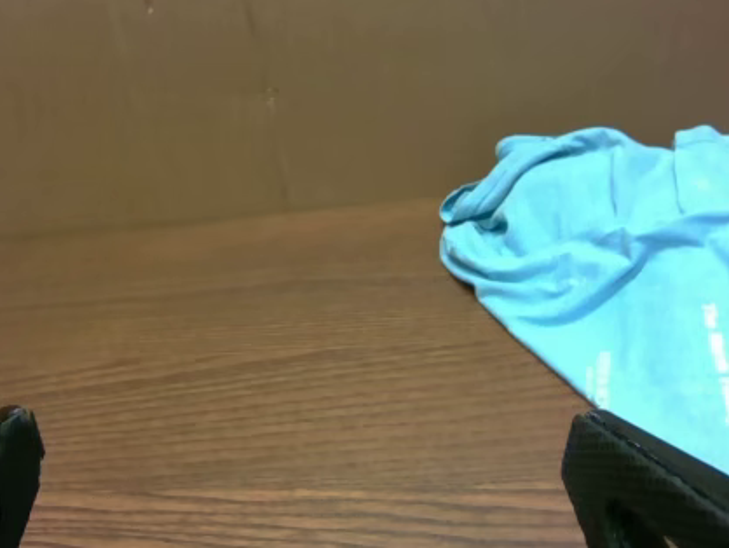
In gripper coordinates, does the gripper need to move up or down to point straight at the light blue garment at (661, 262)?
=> down
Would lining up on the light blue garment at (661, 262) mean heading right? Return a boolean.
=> true
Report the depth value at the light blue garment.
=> 36.9cm
